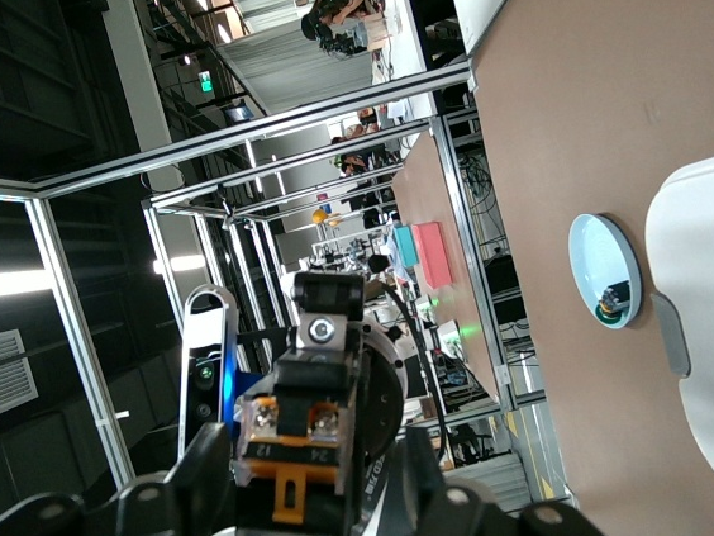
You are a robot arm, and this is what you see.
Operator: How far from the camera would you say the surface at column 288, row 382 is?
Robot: roughly 0.164 m
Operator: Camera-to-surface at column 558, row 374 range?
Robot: roughly 1.142 m
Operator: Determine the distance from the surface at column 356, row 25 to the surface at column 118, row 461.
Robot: roughly 2.201 m
